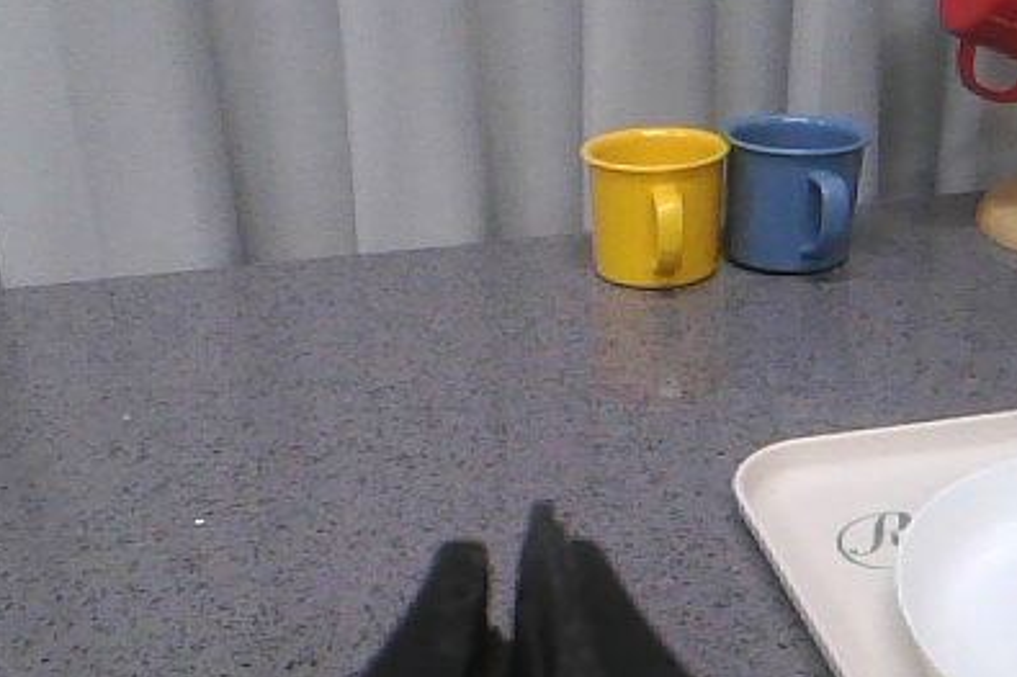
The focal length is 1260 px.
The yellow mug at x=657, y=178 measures 6.7 centimetres across.
